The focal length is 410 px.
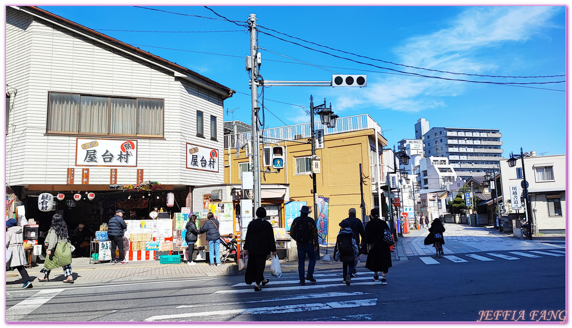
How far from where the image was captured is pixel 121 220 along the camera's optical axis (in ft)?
46.8

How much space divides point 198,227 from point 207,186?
2.16m

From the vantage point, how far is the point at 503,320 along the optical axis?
5.89 metres

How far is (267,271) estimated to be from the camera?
40.2 feet

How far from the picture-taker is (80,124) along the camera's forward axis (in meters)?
15.5

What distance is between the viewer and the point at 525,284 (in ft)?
28.1

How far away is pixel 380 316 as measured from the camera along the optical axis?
20.1 feet

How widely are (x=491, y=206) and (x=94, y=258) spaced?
53800mm

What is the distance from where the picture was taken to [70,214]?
63.5 ft

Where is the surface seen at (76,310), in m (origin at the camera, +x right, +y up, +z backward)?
(-3.70, -2.59, -7.17)

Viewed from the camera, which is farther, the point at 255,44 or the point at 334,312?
the point at 255,44

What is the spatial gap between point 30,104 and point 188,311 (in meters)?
12.2

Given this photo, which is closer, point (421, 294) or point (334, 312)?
point (334, 312)

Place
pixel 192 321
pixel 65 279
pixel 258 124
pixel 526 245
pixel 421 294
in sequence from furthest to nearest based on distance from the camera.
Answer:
1. pixel 526 245
2. pixel 258 124
3. pixel 65 279
4. pixel 421 294
5. pixel 192 321

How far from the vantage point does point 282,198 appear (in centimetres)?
1952

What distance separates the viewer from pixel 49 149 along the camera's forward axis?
15.0 meters

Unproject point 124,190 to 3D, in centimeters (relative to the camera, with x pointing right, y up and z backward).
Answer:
(-643, -105, -1611)

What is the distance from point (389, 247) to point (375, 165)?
19920 mm

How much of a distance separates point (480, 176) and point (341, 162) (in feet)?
200

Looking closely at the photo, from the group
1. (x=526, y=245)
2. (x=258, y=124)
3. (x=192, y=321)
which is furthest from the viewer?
(x=526, y=245)

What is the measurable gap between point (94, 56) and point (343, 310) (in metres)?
14.4

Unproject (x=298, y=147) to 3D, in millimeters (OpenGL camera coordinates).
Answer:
(931, 1194, -30047)

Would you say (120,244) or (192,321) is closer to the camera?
(192,321)
